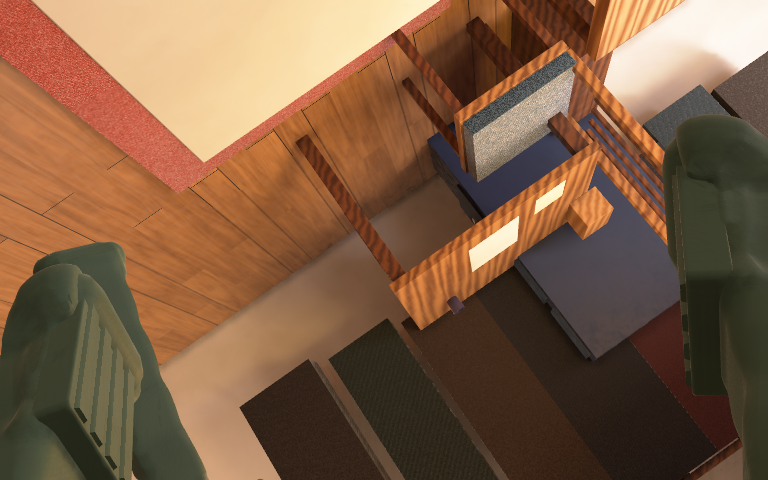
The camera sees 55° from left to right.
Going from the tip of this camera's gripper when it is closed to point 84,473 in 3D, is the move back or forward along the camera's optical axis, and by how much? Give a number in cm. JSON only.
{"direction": "back", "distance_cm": 2.7}

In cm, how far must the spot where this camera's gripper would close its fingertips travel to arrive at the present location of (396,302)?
391.4

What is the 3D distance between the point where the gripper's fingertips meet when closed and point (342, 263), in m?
4.015

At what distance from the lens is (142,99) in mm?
886

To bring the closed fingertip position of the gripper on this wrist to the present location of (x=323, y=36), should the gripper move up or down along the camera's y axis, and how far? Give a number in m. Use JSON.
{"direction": "up", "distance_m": 0.280}

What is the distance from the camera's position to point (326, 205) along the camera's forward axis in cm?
366.7

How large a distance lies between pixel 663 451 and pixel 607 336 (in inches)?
22.25

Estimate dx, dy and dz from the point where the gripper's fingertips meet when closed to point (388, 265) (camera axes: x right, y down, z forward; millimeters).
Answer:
(18, 93, 2631)

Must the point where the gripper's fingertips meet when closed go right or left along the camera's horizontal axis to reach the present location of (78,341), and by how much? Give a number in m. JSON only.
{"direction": "left", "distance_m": 0.048}

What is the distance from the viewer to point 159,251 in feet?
10.025

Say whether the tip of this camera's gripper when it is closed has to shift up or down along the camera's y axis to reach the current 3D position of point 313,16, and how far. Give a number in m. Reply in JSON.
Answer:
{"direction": "up", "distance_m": 0.293}

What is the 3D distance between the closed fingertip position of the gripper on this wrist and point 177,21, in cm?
75.7

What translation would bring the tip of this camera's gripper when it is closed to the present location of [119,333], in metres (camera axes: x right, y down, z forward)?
(-0.049, 0.014, 0.000)

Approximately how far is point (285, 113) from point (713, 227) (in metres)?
2.689

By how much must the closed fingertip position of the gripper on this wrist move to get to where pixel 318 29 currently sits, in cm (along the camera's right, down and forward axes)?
(-8.7, -28.4, 83.9)

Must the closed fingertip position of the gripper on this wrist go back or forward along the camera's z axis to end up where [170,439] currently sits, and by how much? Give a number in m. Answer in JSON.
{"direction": "forward", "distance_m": 0.115}

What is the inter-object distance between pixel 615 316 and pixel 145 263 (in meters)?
2.095

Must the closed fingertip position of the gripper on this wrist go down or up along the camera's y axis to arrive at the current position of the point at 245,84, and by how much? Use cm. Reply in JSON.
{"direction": "up", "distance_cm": 21.2}

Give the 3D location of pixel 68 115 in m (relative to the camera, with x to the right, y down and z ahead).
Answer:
(-0.903, -0.356, 2.093)

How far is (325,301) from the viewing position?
161.34 inches
